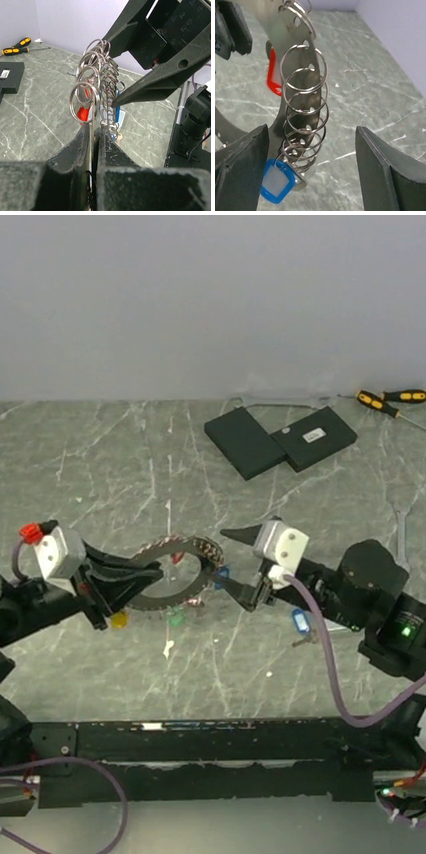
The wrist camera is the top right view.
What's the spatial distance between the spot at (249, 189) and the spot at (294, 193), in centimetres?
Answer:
33.5
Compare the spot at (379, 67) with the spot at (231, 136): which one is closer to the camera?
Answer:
spot at (231, 136)
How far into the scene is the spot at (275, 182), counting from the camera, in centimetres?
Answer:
14.8
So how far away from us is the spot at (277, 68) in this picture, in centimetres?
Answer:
13.3
